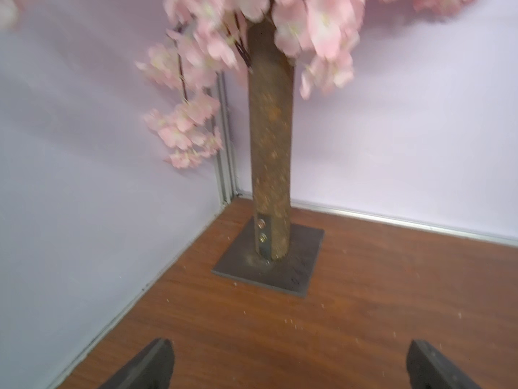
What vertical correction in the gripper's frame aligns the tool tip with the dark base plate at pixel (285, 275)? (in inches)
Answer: Shift 6 in down.
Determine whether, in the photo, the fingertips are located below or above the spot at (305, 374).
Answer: The fingertips appear above the spot at (305, 374) in the photo.
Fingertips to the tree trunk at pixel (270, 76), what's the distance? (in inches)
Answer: 9 in.
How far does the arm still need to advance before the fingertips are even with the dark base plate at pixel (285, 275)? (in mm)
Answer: About 198 mm along the axis.
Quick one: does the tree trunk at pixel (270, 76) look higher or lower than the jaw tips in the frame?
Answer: In the frame, the tree trunk at pixel (270, 76) appears higher than the jaw tips.
